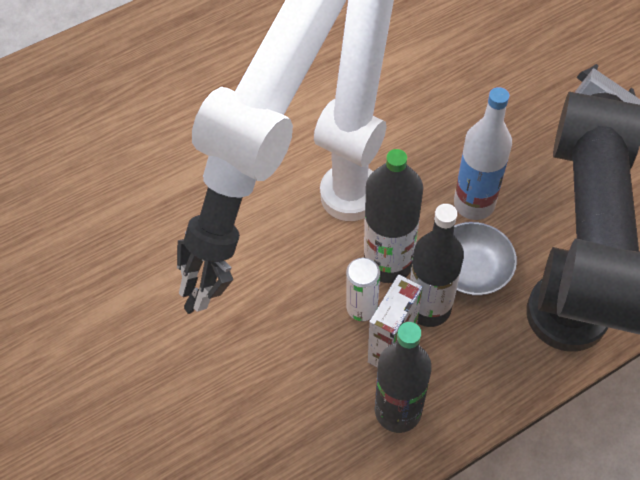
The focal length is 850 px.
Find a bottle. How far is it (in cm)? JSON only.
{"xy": [484, 160], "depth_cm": 138.6}
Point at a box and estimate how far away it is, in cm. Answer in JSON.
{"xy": [393, 316], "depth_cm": 127.5}
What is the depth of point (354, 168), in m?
1.443
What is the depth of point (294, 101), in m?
1.693
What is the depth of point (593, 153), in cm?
121.5
